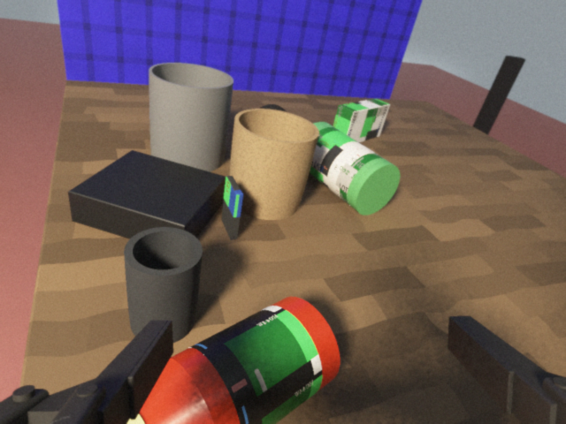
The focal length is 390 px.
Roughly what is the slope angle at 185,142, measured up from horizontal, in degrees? 89
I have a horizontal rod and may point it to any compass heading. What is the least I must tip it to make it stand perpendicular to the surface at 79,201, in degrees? 0
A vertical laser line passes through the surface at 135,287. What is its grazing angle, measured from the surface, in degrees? 1
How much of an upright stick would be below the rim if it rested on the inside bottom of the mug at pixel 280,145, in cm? 8.4
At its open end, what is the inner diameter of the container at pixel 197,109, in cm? 8.5
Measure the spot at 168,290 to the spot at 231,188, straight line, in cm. 13.5
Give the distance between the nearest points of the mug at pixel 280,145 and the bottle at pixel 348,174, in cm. 2.9
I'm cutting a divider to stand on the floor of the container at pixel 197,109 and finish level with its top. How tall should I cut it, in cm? 9.6
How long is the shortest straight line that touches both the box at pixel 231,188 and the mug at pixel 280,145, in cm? 1.8
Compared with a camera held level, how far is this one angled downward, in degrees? 33
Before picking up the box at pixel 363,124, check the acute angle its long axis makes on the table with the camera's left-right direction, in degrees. 45
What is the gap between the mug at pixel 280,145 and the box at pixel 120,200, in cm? 0.5
